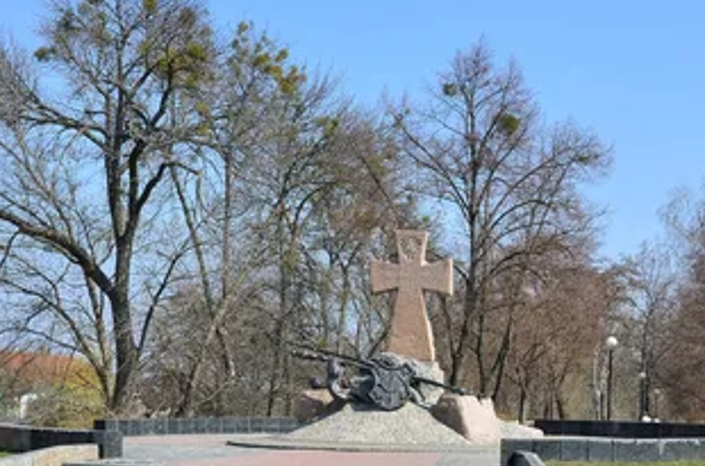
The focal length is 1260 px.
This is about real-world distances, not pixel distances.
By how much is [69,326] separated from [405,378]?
44.5ft

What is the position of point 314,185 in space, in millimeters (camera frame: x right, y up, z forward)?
(-1226, 1558, 41133)

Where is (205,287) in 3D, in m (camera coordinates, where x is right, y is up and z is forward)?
(-4.37, -1.63, 37.41)

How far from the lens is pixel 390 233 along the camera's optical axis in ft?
144

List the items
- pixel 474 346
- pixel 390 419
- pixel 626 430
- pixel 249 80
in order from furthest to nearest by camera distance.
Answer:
pixel 474 346 → pixel 249 80 → pixel 626 430 → pixel 390 419

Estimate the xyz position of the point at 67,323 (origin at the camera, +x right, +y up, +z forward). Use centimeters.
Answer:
(-802, -256, 3535)

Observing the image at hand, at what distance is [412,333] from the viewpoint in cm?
2680

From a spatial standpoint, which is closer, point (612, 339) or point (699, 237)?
point (612, 339)

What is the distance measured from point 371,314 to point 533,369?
430 inches

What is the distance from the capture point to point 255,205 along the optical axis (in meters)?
38.7

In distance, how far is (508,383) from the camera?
60430 mm

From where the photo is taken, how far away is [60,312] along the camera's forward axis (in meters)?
35.2

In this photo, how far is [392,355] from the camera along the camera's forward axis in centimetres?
2575

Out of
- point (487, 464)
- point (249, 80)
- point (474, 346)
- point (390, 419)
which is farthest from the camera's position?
point (474, 346)

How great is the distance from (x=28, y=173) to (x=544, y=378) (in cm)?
3406

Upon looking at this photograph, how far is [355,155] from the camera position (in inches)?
1659

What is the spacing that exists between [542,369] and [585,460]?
41841 mm

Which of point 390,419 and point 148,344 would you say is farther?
point 148,344

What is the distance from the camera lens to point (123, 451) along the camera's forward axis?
21648 millimetres

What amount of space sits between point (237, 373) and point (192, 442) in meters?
15.7

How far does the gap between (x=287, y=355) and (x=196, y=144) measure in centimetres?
909

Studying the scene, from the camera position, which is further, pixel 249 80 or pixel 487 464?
pixel 249 80

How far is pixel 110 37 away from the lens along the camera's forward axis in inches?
1363
